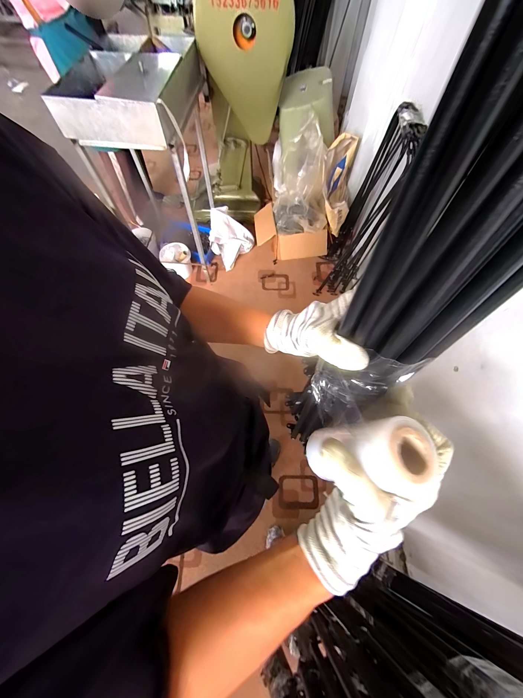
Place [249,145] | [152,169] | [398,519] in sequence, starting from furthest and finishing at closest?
[152,169]
[249,145]
[398,519]

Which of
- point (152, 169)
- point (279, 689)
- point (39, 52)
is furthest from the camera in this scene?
point (152, 169)

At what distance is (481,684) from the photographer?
1.062 feet

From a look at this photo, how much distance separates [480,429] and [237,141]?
179.5cm

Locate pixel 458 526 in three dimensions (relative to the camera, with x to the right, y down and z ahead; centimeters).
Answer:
(59.9, 54.0, 75.3)

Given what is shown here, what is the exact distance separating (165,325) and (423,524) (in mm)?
1153

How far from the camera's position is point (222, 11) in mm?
936

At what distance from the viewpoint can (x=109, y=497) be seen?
13.5 centimetres

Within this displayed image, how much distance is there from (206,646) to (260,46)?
170.5cm

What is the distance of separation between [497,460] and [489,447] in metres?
0.035

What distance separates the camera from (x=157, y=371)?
0.663ft

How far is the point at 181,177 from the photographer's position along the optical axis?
3.334ft

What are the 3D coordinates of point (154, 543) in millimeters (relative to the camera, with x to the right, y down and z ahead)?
(-69, 126, 160)

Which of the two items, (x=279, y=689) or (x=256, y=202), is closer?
(x=279, y=689)

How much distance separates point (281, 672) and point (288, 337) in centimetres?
110.7

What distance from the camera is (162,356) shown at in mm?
204

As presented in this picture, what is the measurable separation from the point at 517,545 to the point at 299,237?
1564mm

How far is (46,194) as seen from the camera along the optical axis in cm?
16.7

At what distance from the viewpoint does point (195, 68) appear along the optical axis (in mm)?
1027

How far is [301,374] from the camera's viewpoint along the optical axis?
4.856 feet

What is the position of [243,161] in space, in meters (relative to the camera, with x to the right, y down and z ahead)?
(-0.118, -1.204, 1.590)

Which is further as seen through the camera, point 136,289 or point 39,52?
point 39,52

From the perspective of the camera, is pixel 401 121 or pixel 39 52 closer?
pixel 401 121
